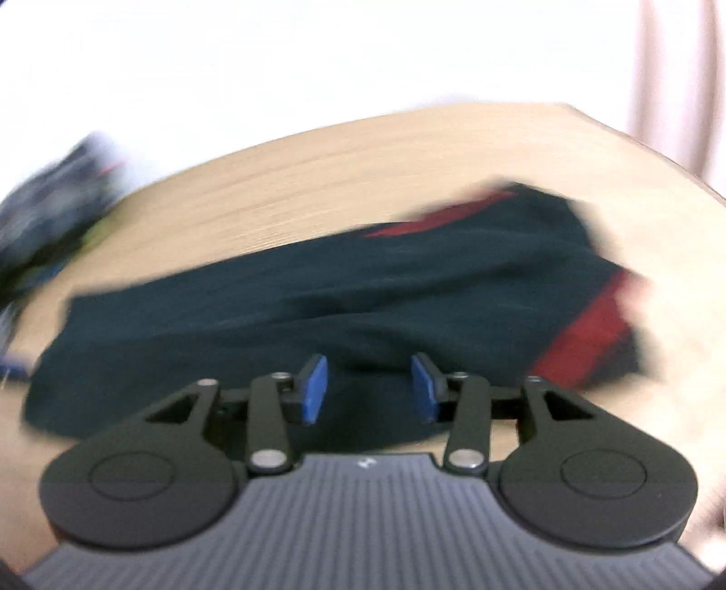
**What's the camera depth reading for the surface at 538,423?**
6.7cm.

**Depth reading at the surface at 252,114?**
62.4cm.

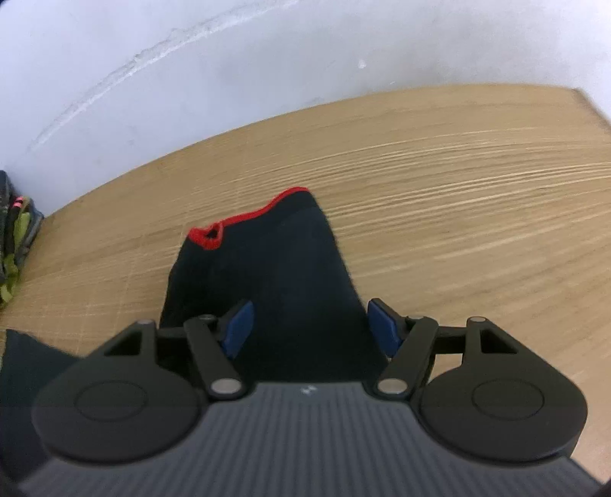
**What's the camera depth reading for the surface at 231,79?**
30.4cm.

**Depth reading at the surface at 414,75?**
30.6cm.

